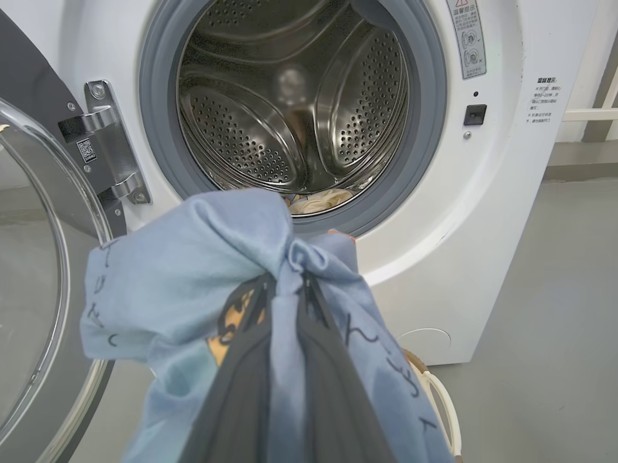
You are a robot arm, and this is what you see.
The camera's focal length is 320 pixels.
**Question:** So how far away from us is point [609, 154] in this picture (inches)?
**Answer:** 46.8

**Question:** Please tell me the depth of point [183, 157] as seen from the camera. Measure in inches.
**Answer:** 13.8

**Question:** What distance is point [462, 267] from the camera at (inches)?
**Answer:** 17.2

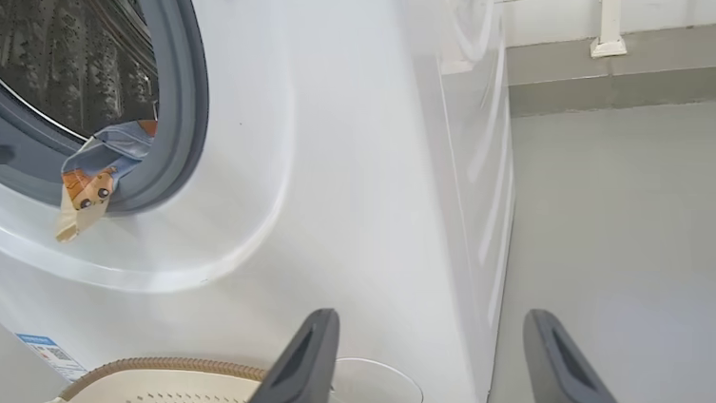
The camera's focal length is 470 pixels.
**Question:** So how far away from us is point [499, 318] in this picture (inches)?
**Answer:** 20.7

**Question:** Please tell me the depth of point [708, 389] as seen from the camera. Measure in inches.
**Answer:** 15.5

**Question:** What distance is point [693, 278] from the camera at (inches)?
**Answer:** 19.7

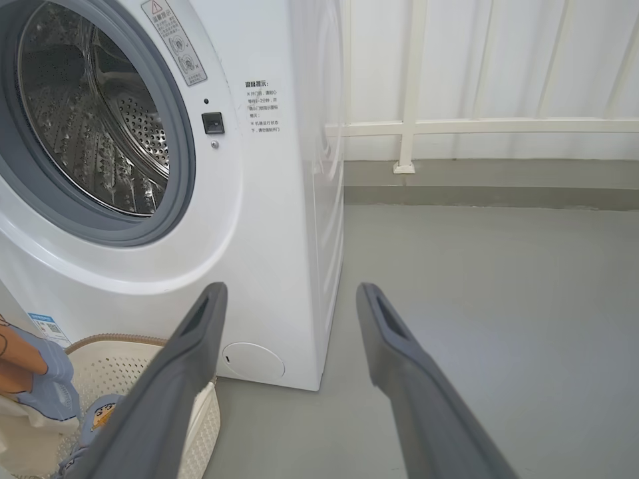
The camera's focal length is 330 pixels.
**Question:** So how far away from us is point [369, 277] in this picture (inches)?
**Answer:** 30.8

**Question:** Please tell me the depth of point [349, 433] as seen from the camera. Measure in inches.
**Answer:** 19.4

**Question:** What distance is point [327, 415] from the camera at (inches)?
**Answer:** 20.3

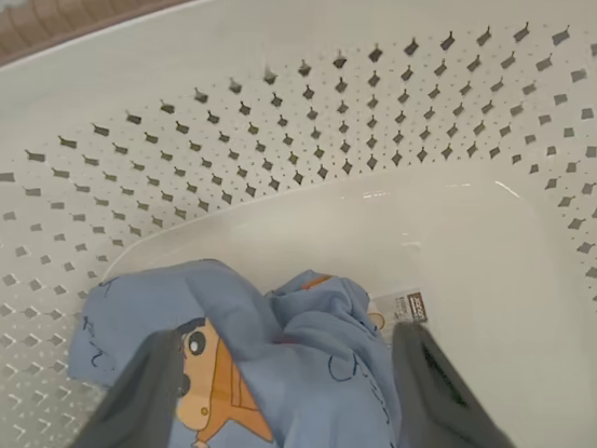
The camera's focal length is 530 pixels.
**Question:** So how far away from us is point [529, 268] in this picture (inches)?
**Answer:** 10.0

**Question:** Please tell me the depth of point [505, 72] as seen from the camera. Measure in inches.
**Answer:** 7.7

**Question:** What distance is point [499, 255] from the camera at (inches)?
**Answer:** 10.1

